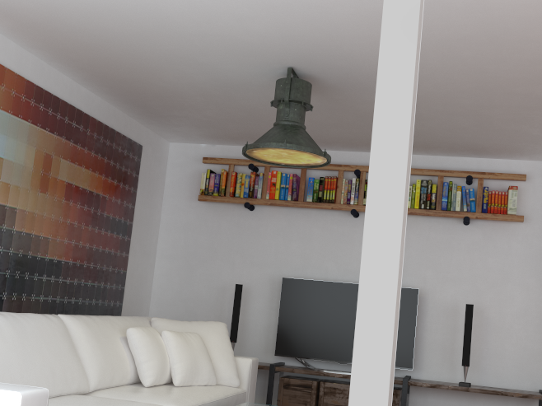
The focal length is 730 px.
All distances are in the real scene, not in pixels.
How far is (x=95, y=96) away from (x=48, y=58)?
2.57ft

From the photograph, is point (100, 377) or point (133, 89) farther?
point (133, 89)

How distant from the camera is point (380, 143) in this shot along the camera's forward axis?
5.47 feet

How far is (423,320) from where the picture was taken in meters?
6.39

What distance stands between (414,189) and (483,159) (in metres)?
0.69

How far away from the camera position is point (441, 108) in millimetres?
5166

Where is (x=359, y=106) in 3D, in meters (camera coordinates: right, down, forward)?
(0.65, -0.71, 5.36)

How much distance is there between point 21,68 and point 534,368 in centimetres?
466

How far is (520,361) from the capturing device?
613cm

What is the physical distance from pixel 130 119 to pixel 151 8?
253 centimetres

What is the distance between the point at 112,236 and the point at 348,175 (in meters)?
2.19

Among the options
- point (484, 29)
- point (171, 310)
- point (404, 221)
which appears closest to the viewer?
point (404, 221)

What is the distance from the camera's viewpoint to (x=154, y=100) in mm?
5849

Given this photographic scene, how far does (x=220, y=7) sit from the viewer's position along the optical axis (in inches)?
153

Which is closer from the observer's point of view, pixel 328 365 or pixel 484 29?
pixel 484 29

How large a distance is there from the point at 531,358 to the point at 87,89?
4.27 metres

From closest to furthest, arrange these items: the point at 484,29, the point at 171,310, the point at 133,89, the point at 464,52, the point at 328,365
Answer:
the point at 484,29
the point at 464,52
the point at 133,89
the point at 328,365
the point at 171,310

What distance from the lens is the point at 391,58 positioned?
66.7 inches

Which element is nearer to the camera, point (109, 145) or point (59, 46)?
point (59, 46)

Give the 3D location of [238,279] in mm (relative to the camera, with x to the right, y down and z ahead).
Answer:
(-303, 721, 6890)

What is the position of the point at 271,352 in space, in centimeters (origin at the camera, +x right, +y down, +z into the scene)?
(1, 138, 669)

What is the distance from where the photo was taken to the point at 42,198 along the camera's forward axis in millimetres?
5223

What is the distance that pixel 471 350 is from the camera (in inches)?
246
